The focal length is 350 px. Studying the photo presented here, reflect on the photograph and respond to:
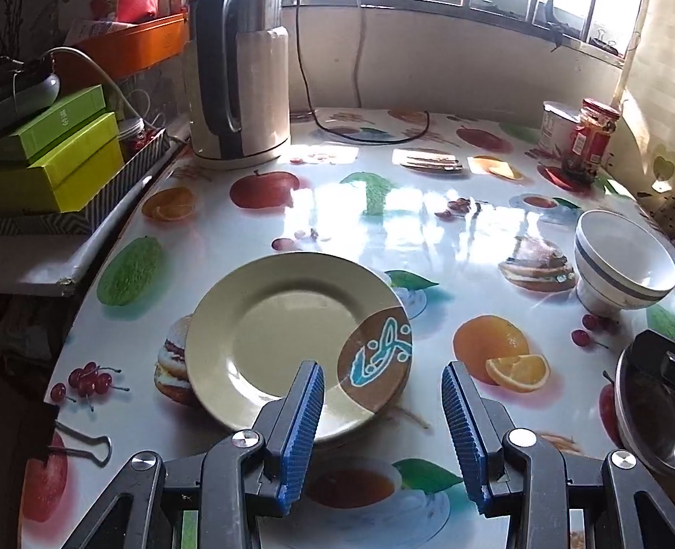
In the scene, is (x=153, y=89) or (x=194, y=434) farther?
(x=153, y=89)

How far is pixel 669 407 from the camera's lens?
0.182 meters

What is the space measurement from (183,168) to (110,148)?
0.395ft

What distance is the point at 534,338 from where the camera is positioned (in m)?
0.249

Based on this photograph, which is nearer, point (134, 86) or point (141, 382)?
point (141, 382)

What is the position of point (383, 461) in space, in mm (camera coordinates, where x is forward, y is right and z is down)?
(191, 25, 113)

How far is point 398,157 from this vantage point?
45.7cm

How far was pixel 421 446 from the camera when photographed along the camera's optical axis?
19.6cm

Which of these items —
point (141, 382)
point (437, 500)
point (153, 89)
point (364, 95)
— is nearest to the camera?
point (437, 500)

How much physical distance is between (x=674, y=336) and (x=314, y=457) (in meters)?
0.374

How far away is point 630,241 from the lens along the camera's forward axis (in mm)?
255

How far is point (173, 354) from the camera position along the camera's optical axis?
24.4 cm

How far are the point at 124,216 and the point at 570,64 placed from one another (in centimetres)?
85.3

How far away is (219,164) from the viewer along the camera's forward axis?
0.426 metres

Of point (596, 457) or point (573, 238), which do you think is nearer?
point (596, 457)

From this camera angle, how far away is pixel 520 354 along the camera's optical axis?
24.1cm

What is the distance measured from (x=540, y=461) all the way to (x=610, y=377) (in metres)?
0.241

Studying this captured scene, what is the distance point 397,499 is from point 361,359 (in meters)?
0.090

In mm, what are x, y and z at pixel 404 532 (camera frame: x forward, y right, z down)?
(158, 34, 146)

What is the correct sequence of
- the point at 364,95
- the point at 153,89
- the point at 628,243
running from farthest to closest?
1. the point at 364,95
2. the point at 153,89
3. the point at 628,243

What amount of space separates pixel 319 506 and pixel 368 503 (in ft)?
0.094

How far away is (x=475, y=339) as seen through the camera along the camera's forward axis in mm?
251

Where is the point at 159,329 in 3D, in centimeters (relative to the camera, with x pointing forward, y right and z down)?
(25.8, -14.6, 4.3)
